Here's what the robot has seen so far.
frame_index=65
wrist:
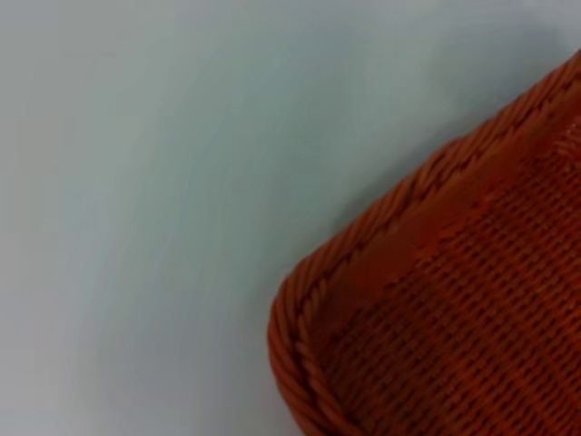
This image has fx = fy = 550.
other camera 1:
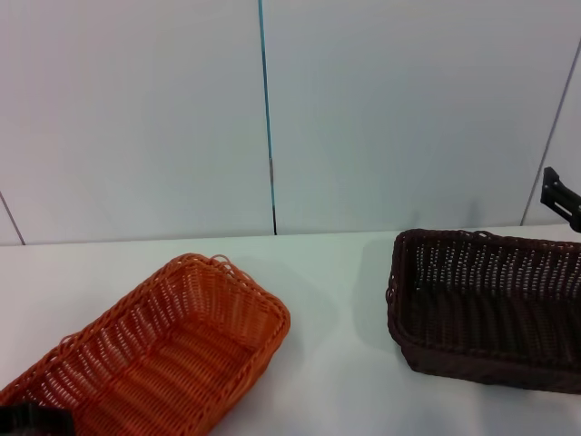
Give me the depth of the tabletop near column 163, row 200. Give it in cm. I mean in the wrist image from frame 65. 28.5 cm
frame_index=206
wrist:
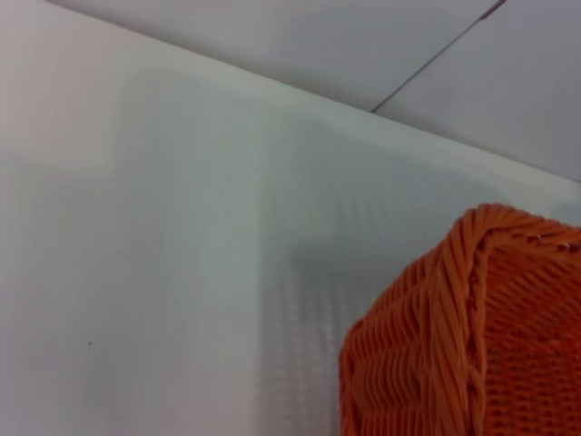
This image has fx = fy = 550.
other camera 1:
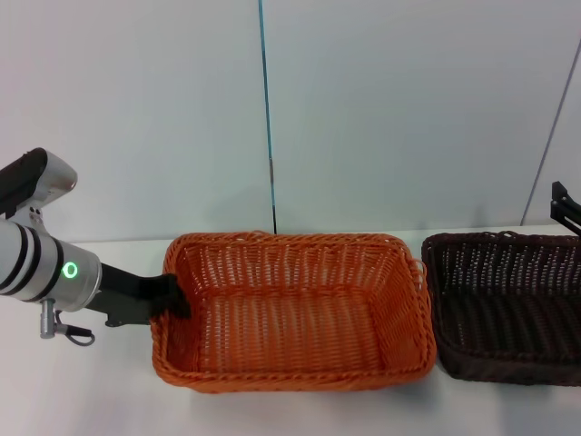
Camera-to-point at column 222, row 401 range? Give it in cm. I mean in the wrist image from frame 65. 26.4 cm
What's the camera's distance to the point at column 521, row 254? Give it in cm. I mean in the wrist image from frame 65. 33.1 cm
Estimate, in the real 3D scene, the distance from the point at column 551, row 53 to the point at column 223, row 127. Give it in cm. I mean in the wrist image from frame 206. 23.1 cm
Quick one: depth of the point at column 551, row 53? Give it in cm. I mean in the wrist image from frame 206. 38.3 cm
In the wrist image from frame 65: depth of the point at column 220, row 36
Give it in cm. 32.4 cm
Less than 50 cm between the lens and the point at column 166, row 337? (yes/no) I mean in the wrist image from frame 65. yes
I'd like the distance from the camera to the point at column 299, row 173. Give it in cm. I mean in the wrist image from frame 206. 36.6 cm
